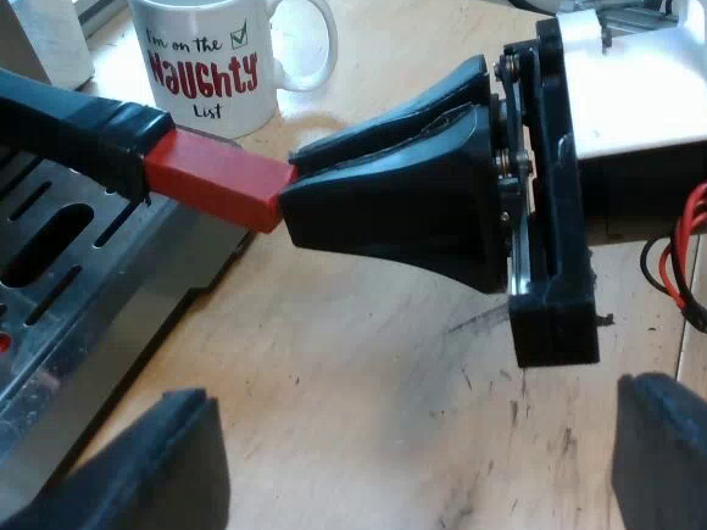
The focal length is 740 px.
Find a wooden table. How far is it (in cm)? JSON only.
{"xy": [366, 364], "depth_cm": 37.5}
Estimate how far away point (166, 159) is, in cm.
24.3
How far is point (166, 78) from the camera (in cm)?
45.7
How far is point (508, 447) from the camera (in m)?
0.347
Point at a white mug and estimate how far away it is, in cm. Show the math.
Pixel: (207, 48)
Opposite edges: (140, 51), (337, 51)
Size in pixels = 337 - 140 = 197 px
True size: about 12.2 cm
Distance from the camera = focal length * true size / size in pixels = 740 * 12.2 / 197 = 45.8 cm
